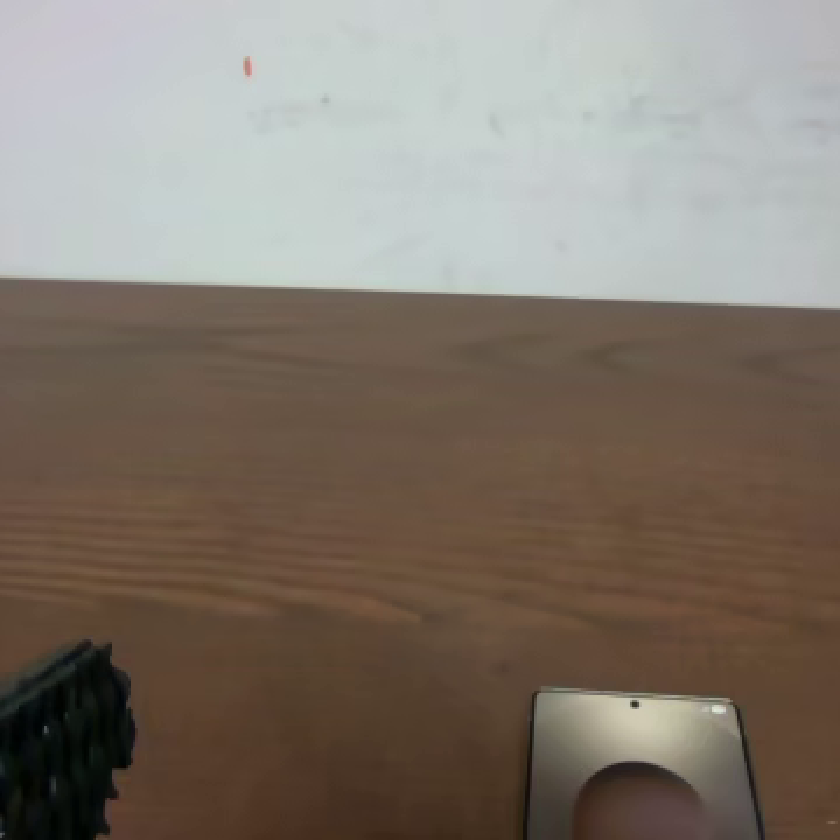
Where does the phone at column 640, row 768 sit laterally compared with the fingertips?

right: 46 mm

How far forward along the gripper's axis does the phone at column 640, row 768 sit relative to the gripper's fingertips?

111 mm

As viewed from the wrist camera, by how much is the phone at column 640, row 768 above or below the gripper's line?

down: 150 mm

